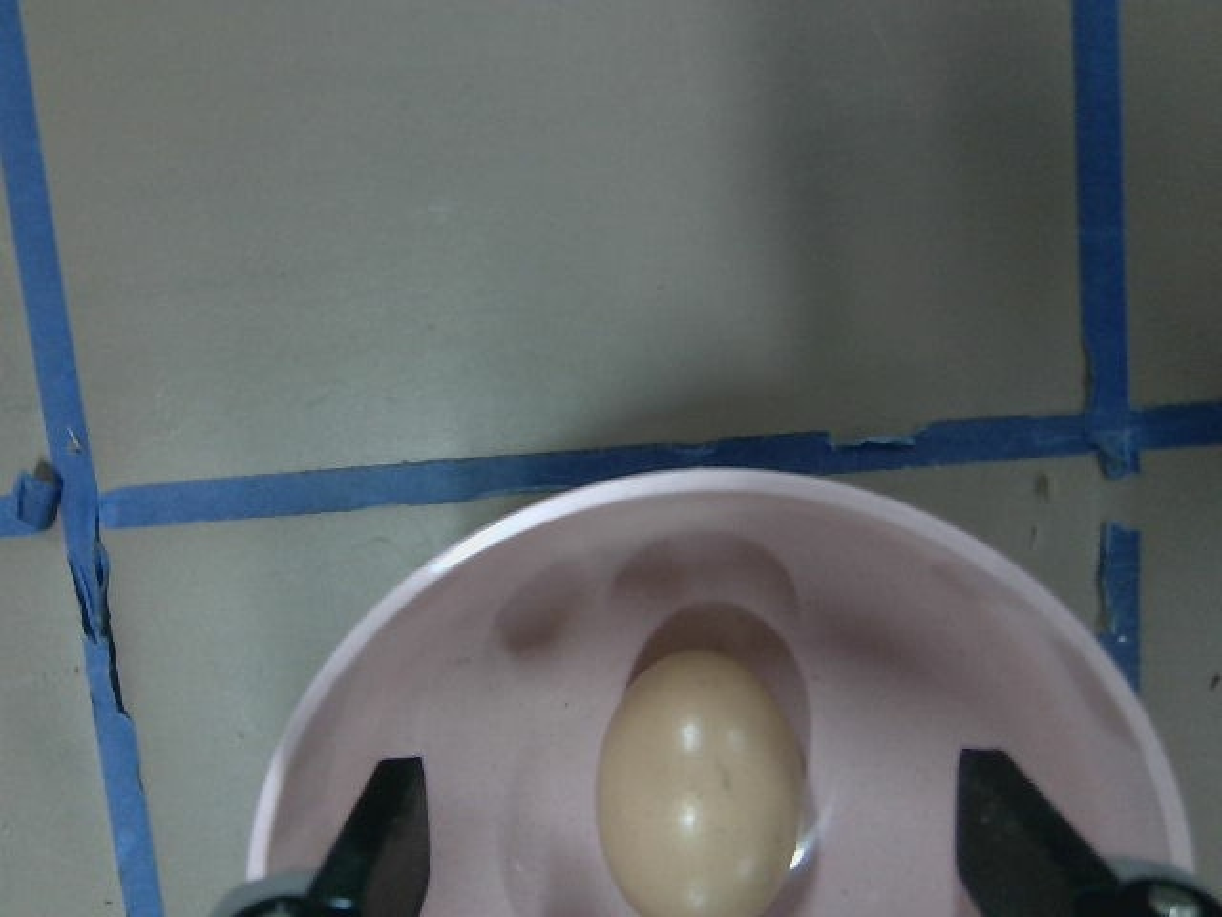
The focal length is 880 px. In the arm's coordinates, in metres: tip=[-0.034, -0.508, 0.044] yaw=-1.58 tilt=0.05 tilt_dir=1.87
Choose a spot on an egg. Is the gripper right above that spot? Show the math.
Egg: pixel (701, 782)
Going straight down, the gripper lands at: (682, 746)
Error right in the picture ≈ 0.004 m
Error up in the picture ≈ -0.007 m
Picture right, in the arm's axes = (cos(yaw), sin(yaw)) = (cos(-1.58), sin(-1.58)) = (-0.009, -1.000)
Picture up, in the arm's axes = (-sin(yaw), cos(yaw)) = (1.000, -0.009)
Move = error right × picture right + error up × picture up = 0.004 × (-0.009, -1.000) + (-0.007) × (1.000, -0.009) = (-0.007, -0.004) m
Target = tip + move = (-0.034, -0.508) + (-0.007, -0.004) = (-0.041, -0.512) m
Length of the move = √((-0.007)² + (-0.004)²) = 0.008 m
Lined up (within 0.02 m)? 0.008 < 0.02, so yes
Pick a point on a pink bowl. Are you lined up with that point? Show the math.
Pink bowl: pixel (905, 648)
Going straight down, the gripper lands at: (682, 746)
Error right in the picture ≈ 0.046 m
Error up in the picture ≈ 0.015 m
Picture right, in the arm's axes = (cos(yaw), sin(yaw)) = (cos(-1.58), sin(-1.58)) = (-0.009, -1.000)
Picture up, in the arm's axes = (-sin(yaw), cos(yaw)) = (1.000, -0.009)
Move = error right × picture right + error up × picture up = 0.046 × (-0.009, -1.000) + 0.015 × (1.000, -0.009) = (0.015, -0.046) m
Target = tip + move = (-0.034, -0.508) + (0.015, -0.046) = (-0.019, -0.554) m
Length of the move = √(0.015² + (-0.046)²) = 0.048 m
Lined up (within 0.02 m)? 0.048 ≥ 0.02, so no
